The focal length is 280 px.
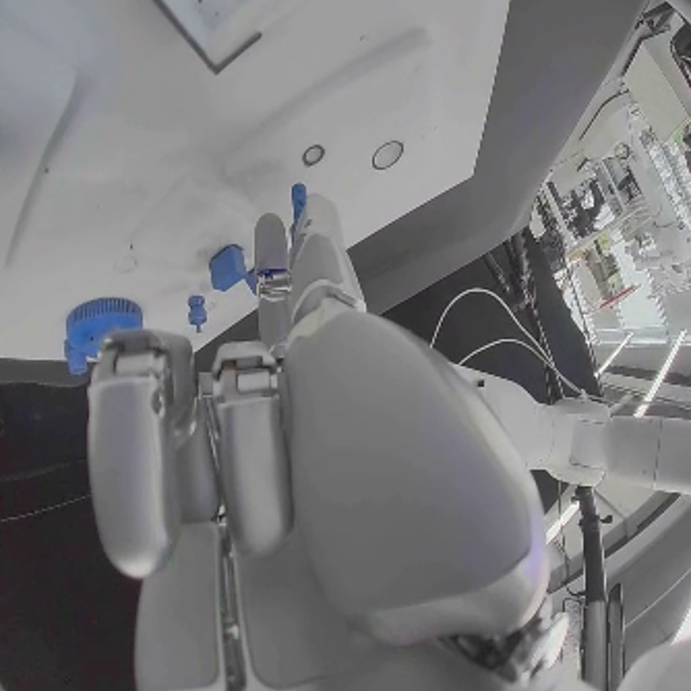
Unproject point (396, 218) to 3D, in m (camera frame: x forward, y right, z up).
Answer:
(0.255, 0.048, 0.099)

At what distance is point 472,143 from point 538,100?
0.232 feet

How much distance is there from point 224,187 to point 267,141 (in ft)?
0.105

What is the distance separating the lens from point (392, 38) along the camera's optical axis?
89mm

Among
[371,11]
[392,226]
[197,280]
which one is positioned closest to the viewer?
[371,11]

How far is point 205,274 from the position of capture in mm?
191

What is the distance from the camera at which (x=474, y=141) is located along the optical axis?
0.189 m

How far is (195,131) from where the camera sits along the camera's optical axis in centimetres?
9.7

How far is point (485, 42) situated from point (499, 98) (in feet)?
0.196

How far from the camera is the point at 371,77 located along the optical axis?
0.343 ft

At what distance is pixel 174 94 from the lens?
7.8cm

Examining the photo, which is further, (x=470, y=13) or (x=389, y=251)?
(x=389, y=251)

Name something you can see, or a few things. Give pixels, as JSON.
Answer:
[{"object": "board", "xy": [201, 65]}, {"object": "gear", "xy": [92, 332]}, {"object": "small blue peg", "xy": [296, 197]}]

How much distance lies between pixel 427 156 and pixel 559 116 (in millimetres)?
171

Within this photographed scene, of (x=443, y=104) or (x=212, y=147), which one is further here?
(x=443, y=104)

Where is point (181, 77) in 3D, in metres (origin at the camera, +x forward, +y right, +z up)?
(0.074, -0.063, 0.076)

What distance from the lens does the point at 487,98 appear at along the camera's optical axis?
0.145 m

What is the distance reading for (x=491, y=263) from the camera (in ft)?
2.267
